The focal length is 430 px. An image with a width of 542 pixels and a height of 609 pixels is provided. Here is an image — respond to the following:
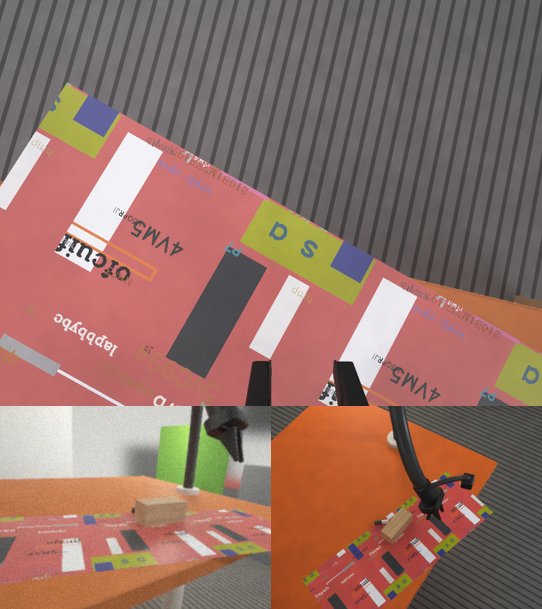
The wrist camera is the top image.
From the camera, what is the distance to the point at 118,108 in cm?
93.0

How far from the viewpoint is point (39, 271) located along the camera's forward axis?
29.7 centimetres

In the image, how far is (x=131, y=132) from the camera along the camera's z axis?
1.008 ft

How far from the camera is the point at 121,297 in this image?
299 millimetres

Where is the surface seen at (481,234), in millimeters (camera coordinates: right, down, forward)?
(472, 70, 959)

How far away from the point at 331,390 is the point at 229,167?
2.233 feet

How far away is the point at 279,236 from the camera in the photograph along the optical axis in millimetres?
308

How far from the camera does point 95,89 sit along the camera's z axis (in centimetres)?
93.0

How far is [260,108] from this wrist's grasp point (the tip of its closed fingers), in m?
0.84

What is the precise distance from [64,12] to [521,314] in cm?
102.2

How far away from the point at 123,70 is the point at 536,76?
0.94 m

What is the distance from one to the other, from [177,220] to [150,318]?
71mm

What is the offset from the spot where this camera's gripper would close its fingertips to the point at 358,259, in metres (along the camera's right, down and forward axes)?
(0.052, -0.020, 0.153)

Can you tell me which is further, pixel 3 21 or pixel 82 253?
pixel 3 21

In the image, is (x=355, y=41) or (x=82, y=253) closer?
(x=82, y=253)

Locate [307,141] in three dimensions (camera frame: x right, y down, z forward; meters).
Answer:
(0.081, -0.136, 0.950)

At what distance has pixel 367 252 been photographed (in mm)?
941

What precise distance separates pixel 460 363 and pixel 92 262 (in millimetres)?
273

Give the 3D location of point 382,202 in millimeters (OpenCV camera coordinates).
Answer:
(249, -1, 951)

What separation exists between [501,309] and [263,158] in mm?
678

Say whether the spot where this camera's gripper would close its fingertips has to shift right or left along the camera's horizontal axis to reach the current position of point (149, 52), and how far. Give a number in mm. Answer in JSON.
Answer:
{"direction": "left", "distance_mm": 280}

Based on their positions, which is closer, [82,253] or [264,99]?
[82,253]

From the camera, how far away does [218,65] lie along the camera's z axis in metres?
0.95

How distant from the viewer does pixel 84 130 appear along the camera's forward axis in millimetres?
305
